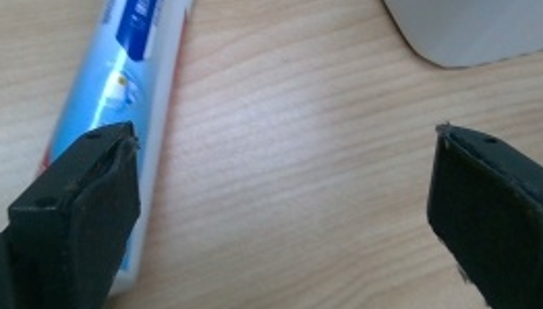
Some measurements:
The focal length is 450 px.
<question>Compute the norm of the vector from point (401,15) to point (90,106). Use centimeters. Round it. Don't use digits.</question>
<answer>Fourteen centimetres</answer>
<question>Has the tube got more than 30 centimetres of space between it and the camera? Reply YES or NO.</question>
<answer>NO</answer>
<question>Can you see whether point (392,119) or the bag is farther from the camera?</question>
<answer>Not in frame</answer>
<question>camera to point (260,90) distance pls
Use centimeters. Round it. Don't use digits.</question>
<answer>Nineteen centimetres</answer>
